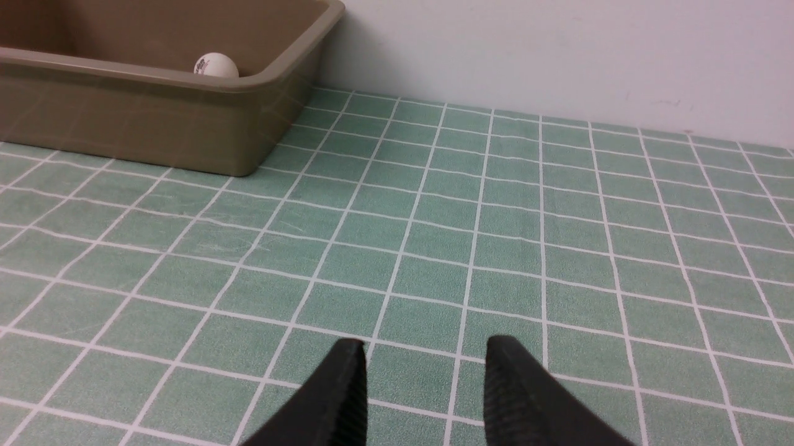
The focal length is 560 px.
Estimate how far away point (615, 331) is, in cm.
33.3
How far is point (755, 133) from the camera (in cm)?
55.4
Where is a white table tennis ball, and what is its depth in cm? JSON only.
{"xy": [213, 65], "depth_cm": 52.1}
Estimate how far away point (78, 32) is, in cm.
56.7
